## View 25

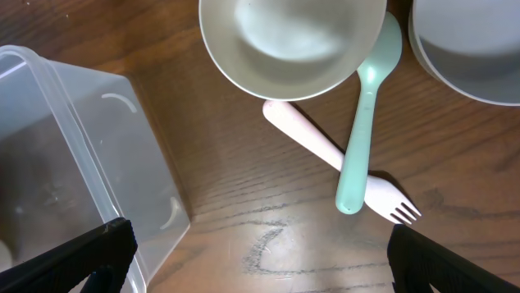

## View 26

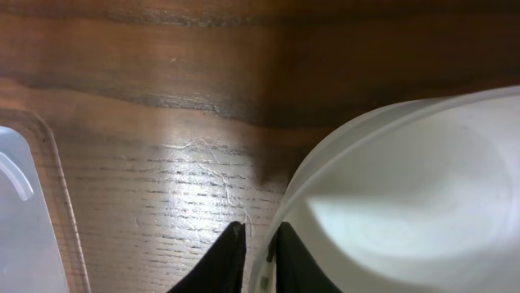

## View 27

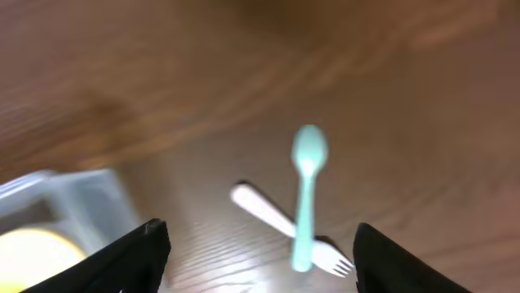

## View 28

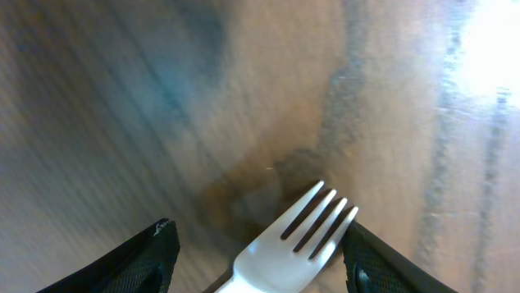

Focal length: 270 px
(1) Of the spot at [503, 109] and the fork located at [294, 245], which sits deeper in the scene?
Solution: fork located at [294, 245]
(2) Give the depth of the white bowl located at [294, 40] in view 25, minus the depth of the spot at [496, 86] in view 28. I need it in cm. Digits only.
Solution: 14.4
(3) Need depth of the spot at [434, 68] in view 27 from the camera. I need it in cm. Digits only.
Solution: 28.6
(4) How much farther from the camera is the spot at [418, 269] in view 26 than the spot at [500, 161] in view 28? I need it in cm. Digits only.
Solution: 4.1
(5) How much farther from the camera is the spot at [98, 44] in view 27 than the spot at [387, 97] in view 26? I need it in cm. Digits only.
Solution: 19.0
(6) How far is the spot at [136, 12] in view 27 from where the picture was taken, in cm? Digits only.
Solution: 28.6
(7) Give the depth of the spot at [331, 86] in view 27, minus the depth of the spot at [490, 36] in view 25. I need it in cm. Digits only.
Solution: 10.0
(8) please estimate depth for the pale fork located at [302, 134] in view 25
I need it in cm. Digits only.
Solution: 22.3
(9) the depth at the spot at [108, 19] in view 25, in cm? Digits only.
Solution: 24.2
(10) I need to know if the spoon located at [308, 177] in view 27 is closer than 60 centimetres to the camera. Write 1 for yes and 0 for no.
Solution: 1
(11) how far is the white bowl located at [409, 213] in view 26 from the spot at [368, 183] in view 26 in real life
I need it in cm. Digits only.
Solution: 2.2
